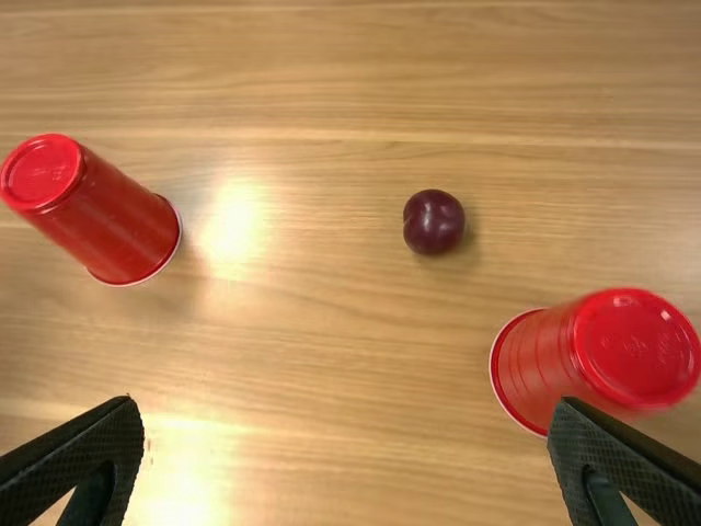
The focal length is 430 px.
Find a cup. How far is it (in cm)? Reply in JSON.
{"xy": [121, 229], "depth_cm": 33.4}
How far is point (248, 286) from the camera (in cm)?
36.7
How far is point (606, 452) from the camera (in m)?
0.073
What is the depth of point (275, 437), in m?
0.321
